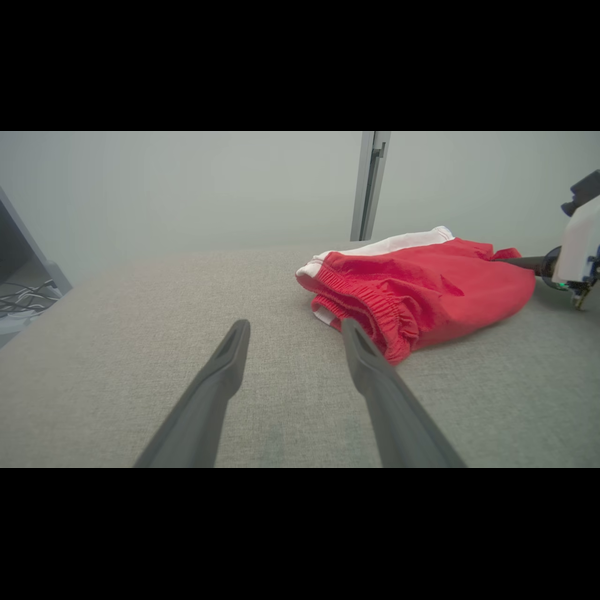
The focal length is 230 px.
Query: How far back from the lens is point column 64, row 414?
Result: approx. 6.1 inches
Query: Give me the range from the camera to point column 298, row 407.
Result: approx. 6.0 inches
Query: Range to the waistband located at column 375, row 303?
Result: approx. 6.1 inches
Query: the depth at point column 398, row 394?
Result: approx. 2.6 inches
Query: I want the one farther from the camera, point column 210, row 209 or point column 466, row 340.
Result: point column 210, row 209
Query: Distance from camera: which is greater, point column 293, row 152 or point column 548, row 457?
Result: point column 293, row 152
